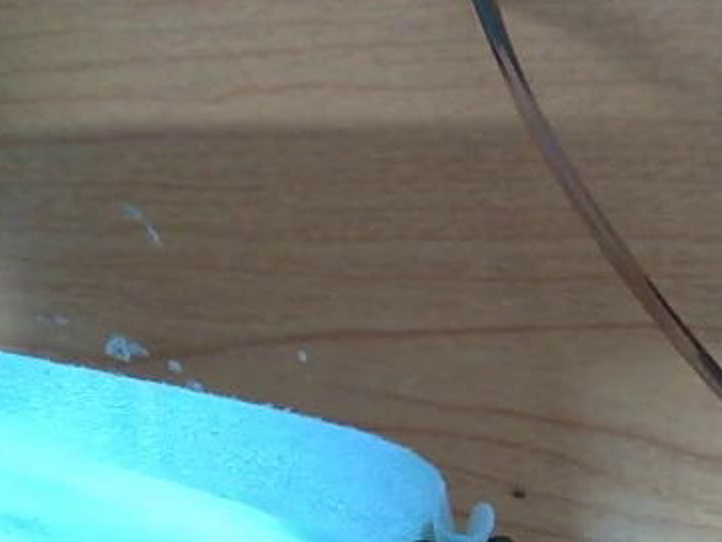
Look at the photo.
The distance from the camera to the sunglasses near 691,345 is 13.2 cm.
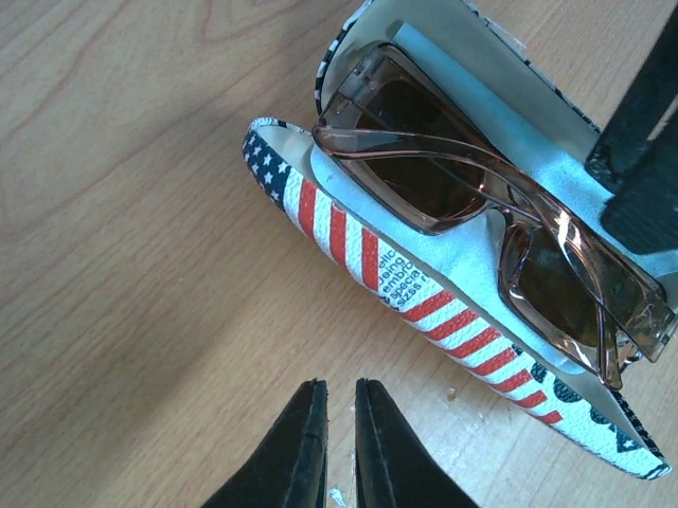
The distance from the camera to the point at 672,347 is 18.8 cm.
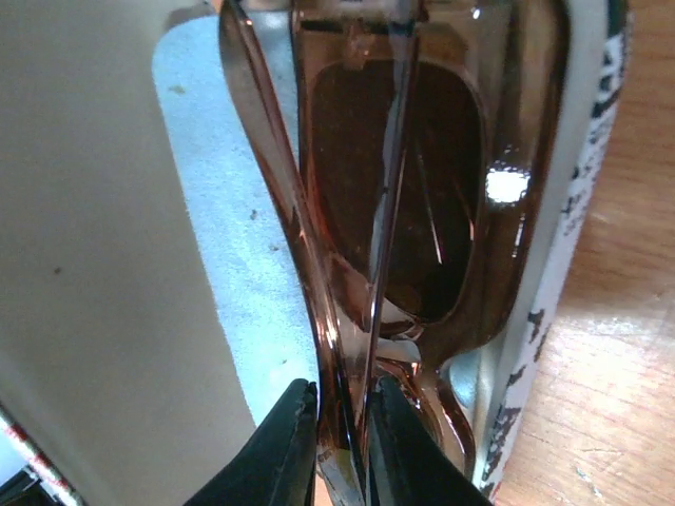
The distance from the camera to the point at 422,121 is 8.3 cm.
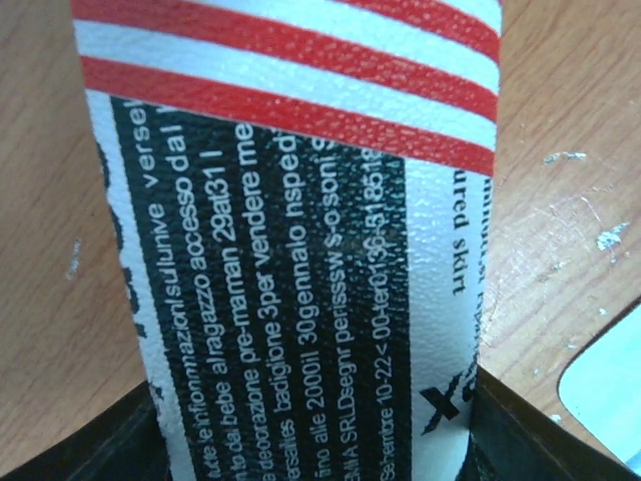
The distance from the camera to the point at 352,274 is 5.5 cm.
